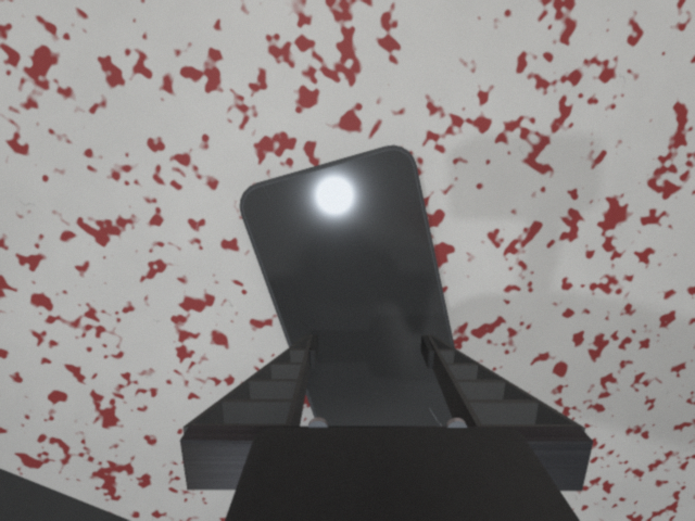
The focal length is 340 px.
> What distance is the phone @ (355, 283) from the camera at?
14.6 cm
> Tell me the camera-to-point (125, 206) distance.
14.0 cm
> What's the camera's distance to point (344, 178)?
13.4 cm
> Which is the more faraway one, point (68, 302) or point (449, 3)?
Point (68, 302)
